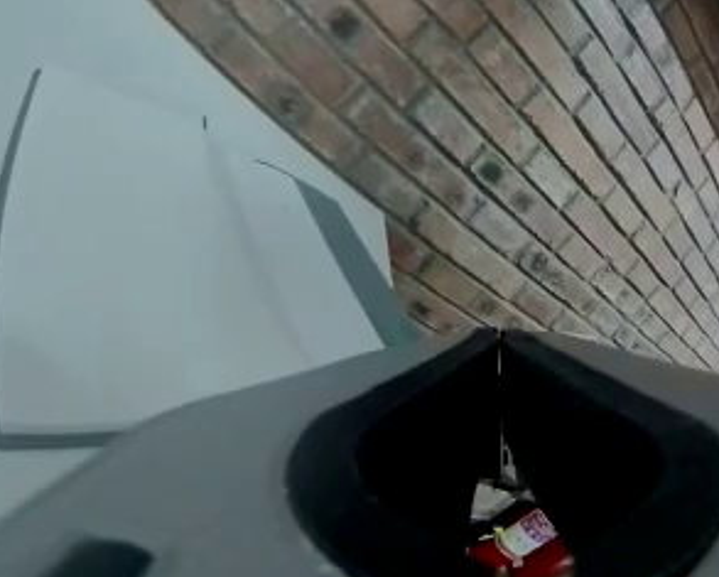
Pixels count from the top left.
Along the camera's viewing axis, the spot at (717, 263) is 64 centimetres out.
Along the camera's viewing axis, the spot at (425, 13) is 36 centimetres out.
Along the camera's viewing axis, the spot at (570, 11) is 34 centimetres out.
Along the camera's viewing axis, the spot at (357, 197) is 49 centimetres out.
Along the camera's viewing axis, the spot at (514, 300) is 63 centimetres out.
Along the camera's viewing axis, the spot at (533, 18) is 36 centimetres out.
